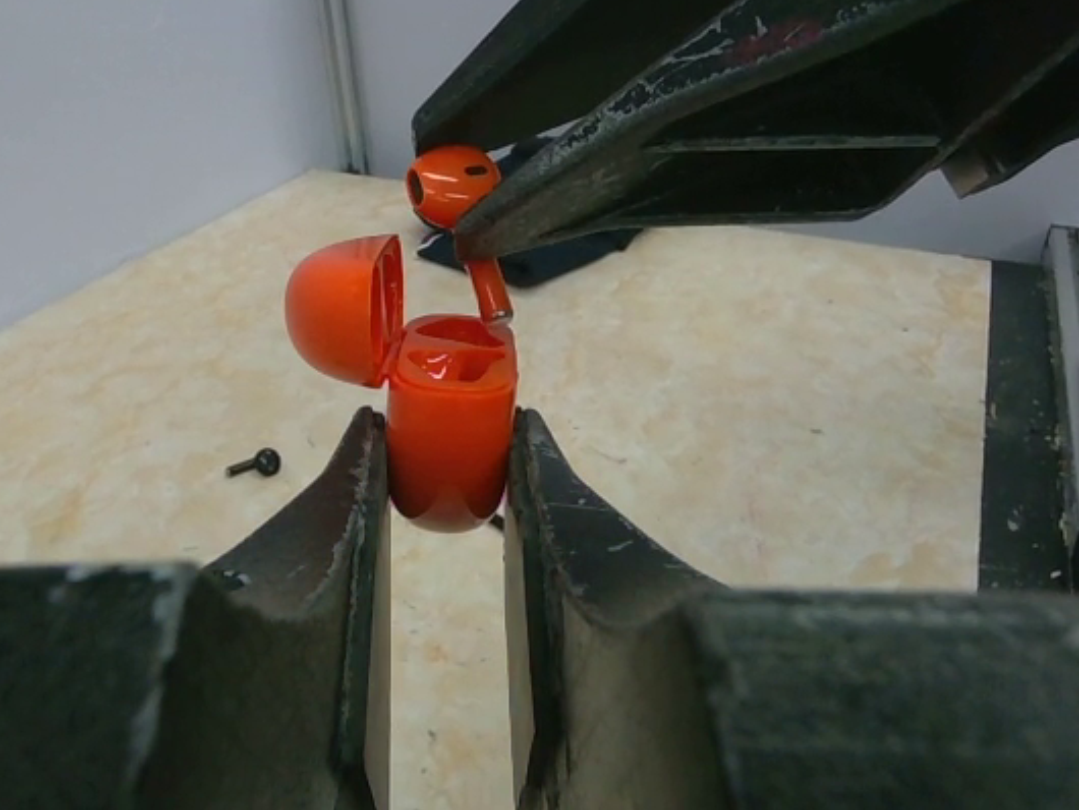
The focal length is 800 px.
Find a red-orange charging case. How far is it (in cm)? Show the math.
Pixel: (446, 367)
Endpoints: (342, 242), (502, 495)
Size in pixels = sqrt((502 - 342)^2 + (495 - 242)^2) = 299 px
Real size: about 4.7 cm
Depth = focal length * real size / size in pixels = 800 * 4.7 / 299 = 12.6 cm
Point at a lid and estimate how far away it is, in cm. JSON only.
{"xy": [347, 290], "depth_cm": 12.0}
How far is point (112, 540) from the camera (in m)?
0.44
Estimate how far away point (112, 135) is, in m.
0.72
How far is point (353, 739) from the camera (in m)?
0.08
